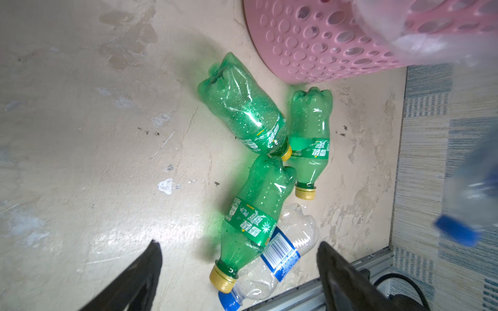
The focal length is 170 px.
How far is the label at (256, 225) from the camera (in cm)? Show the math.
Physical size ≈ 5.6 cm
Edges: (231, 208), (271, 235)
Apparent size = √((271 − 231)² + (235 − 208)²) = 48 px
Depth = focal length × physical size ÷ apparent size = 170 × 5.6 ÷ 48 = 19.8 cm
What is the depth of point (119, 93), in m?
0.174
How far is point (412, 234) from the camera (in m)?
0.566
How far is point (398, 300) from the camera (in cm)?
36.0
